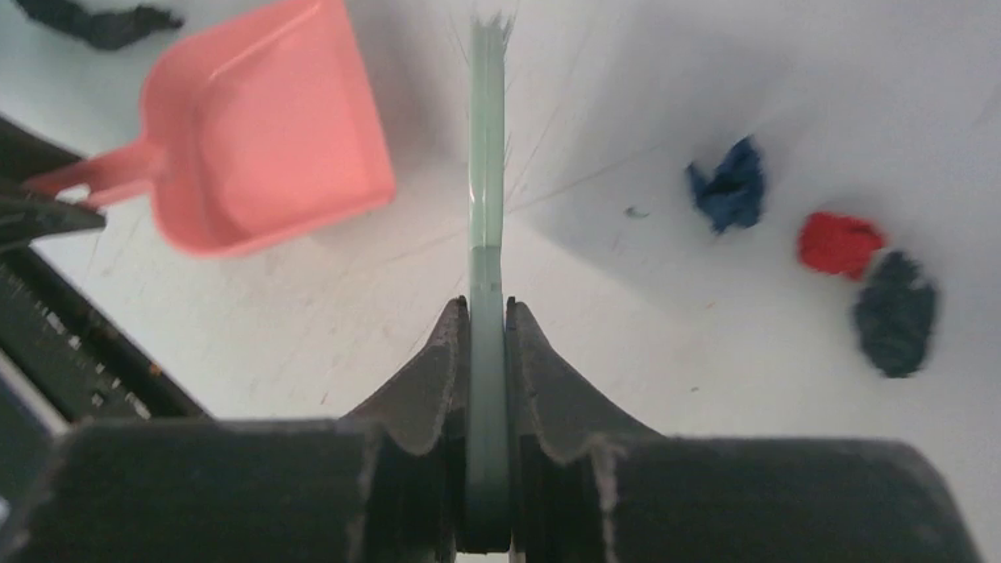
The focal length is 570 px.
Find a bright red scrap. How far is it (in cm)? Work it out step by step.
Position in the image: (839, 244)
Edges: (833, 274), (847, 215)
Size in the image = sqrt((847 - 833)**2 + (274 - 215)**2) = 61 px
Physical size ~ 3.0 cm
Depth = focal length * physical size / size in the image = 570 * 3.0 / 61 = 28.0 cm
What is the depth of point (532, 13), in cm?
34.5
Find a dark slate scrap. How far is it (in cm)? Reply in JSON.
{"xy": [894, 313], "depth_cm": 26.1}
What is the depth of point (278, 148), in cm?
32.9
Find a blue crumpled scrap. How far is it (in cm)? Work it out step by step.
Position in the image: (729, 187)
Edges: (697, 206), (762, 175)
Size in the image = sqrt((762 - 697)**2 + (206 - 175)**2) = 72 px
Physical size ~ 3.4 cm
Depth = focal length * physical size / size in the image = 570 * 3.4 / 72 = 26.9 cm
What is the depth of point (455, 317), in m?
0.129
